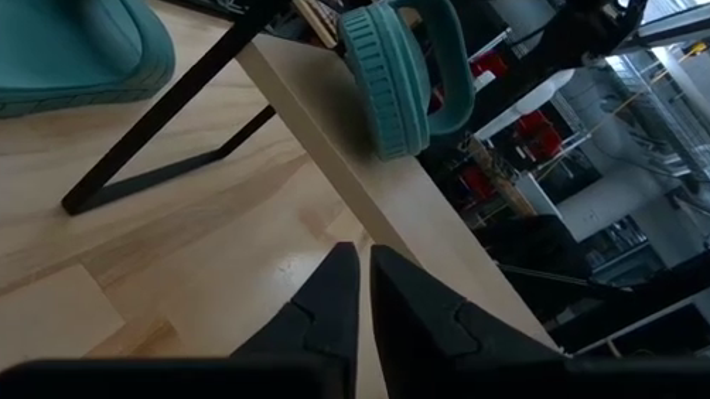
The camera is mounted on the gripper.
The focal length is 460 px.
In the real scene, pixel (645, 187) and pixel (574, 190) are separated by 0.56 metres, point to point.
In the real scene, pixel (501, 241) and pixel (320, 20) are separated by 1.52 metres, point to point.
In the real scene, pixel (598, 162) and pixel (615, 162) are separated by 0.13 metres, point to point.
From the lens, pixel (320, 20) is about 1.98 metres away.
Pixel (574, 190) sits 4.19 metres from the camera.
Pixel (598, 162) lies at roughly 4.14 metres from the camera.
